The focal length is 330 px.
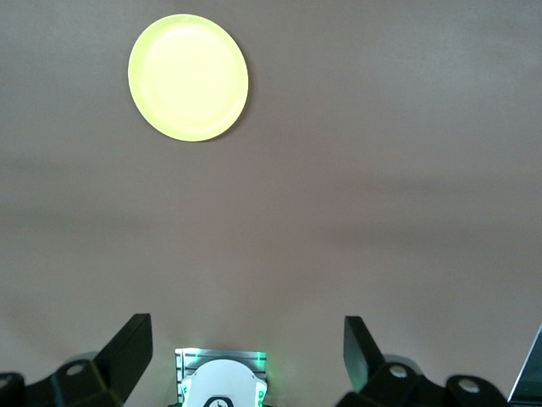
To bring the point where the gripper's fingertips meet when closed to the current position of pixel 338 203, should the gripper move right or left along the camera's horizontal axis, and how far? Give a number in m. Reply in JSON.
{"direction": "right", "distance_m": 0.128}

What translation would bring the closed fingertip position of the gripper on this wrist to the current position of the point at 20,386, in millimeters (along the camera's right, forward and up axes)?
(-70, -60, 2)

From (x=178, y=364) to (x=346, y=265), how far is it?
42.3 cm

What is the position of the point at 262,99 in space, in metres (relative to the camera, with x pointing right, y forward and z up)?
(-0.018, 0.533, 0.171)

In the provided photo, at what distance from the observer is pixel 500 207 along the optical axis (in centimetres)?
59.7

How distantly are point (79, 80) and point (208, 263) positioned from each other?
378 millimetres

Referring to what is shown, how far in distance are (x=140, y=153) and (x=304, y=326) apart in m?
0.463

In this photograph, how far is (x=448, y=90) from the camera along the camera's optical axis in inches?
20.89

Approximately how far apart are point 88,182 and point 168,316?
0.997 feet

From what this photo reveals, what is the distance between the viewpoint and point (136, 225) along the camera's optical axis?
60.1cm

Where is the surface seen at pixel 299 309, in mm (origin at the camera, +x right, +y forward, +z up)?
(53, 663, -211)

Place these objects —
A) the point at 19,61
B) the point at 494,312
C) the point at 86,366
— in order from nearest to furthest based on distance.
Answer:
1. the point at 86,366
2. the point at 19,61
3. the point at 494,312

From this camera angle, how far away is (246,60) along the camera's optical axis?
0.514 metres

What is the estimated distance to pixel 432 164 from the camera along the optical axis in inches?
22.45

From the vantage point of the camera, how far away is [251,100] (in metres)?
0.533

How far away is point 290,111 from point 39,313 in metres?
0.641

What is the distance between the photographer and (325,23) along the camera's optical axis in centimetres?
49.8

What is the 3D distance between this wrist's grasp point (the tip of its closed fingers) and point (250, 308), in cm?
52.1

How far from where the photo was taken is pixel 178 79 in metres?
0.520

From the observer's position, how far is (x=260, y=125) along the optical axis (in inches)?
21.51

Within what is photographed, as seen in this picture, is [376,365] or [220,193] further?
[220,193]

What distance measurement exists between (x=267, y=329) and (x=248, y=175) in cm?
32.9

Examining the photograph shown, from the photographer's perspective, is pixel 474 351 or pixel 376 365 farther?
pixel 474 351

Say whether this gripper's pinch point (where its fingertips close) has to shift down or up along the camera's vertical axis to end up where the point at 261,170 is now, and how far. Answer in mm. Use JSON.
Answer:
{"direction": "up", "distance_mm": 119}

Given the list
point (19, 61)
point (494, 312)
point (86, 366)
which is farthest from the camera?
point (494, 312)

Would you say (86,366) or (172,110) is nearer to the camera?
(86,366)

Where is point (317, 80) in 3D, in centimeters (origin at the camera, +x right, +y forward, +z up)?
(7.1, 52.4, 19.8)
